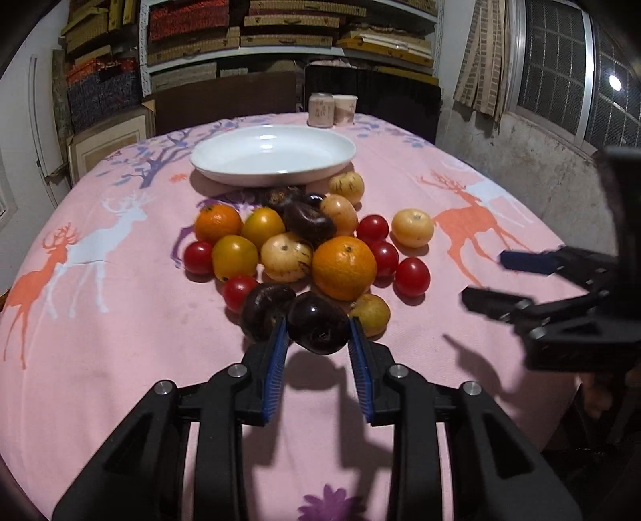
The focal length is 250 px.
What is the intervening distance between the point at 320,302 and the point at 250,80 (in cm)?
145.7

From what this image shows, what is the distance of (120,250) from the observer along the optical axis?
205 mm

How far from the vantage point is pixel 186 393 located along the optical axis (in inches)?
2.62

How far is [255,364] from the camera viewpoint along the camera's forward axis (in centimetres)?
8.0

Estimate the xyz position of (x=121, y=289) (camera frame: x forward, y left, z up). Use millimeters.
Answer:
(170, 176, -23)

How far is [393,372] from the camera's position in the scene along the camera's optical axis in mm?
72

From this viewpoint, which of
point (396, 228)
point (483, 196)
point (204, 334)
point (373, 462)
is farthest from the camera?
point (483, 196)

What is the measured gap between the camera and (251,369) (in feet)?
0.252

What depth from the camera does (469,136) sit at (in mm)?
1288

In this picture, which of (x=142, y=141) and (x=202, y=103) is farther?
(x=202, y=103)

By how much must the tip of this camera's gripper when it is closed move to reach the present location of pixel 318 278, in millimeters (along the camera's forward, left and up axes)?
(39, -2, 25)

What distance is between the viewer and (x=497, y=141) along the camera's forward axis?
1090 mm

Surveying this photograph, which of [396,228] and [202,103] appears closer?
[396,228]

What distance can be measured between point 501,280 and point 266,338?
0.234 metres

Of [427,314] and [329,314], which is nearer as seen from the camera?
[329,314]

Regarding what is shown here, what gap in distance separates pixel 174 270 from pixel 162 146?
464 millimetres

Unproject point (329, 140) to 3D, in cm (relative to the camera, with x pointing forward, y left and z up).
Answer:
(40.5, -2.4, 22.2)

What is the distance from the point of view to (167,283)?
183mm

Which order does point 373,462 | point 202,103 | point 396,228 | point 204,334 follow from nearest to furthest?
point 373,462 < point 204,334 < point 396,228 < point 202,103

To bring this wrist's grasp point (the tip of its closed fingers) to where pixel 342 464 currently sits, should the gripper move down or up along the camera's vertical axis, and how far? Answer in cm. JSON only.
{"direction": "down", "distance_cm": 7.2}

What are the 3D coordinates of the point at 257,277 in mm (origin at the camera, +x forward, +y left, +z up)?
(196, 48, -11)

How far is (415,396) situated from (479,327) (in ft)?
0.486

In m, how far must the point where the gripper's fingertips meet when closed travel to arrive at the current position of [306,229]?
0.074

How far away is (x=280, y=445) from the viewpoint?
106 millimetres

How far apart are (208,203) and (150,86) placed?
4.485 feet

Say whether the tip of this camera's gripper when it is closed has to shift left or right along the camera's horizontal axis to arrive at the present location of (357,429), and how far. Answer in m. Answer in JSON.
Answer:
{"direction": "right", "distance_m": 0.023}

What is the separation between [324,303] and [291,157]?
329 millimetres
